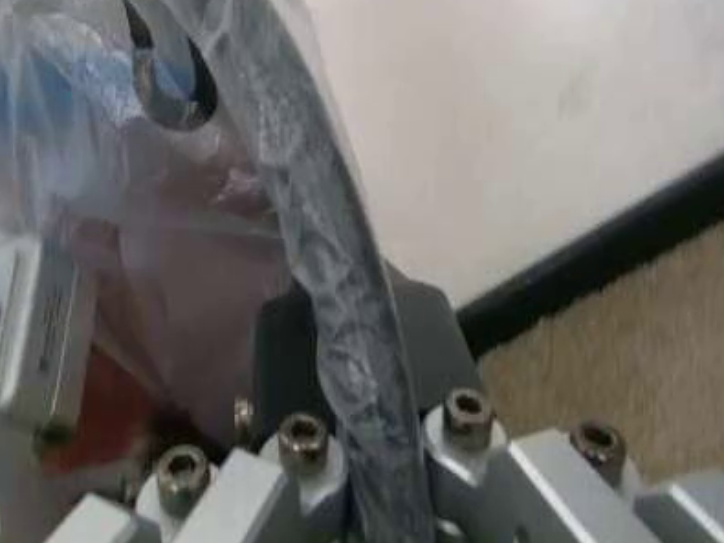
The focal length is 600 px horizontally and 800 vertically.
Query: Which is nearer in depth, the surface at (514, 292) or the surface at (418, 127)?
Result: The surface at (418, 127)
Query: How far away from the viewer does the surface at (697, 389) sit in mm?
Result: Approximately 487 mm
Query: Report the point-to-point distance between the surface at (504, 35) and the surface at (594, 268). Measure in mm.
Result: Approximately 194 mm
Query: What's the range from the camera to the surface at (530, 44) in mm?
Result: Approximately 440 mm
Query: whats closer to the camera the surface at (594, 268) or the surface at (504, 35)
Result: The surface at (504, 35)
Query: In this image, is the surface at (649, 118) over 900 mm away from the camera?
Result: No
